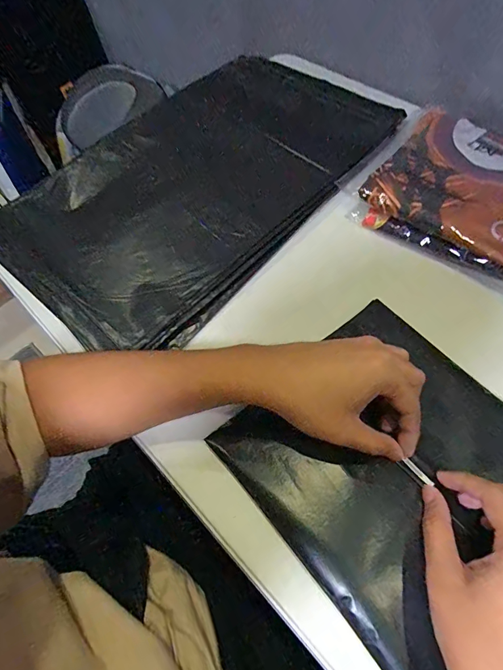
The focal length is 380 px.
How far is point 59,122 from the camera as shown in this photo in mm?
1067

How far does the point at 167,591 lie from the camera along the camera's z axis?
0.39 metres

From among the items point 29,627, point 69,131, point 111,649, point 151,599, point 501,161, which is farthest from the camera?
point 69,131

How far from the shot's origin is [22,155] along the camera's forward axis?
1047 millimetres

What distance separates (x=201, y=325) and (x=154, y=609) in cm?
29.3

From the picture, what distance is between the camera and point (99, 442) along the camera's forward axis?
0.34 metres

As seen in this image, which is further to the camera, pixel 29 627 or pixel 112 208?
pixel 112 208

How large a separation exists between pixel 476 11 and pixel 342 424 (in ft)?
2.00

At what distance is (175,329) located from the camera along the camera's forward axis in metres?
0.40

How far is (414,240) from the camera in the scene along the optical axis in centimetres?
43.1

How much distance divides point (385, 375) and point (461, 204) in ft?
0.85

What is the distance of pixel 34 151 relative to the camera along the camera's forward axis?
3.412ft

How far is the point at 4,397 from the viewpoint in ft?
1.02

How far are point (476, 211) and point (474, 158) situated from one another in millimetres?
92

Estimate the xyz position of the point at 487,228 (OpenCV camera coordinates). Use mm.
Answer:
(248, -111, 391)

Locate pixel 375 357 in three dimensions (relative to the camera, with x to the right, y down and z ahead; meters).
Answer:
(0.091, 0.017, 0.275)

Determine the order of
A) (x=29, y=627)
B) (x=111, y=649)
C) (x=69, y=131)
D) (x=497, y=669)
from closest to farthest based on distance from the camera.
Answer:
(x=497, y=669)
(x=29, y=627)
(x=111, y=649)
(x=69, y=131)

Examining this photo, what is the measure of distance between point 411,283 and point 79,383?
350 millimetres

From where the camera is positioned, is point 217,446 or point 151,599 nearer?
point 217,446

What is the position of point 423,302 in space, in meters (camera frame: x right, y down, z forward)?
(0.190, -0.036, 0.411)

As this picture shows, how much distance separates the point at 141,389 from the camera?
1.025 feet

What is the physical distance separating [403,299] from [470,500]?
0.21 meters

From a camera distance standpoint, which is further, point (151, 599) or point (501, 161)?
point (501, 161)
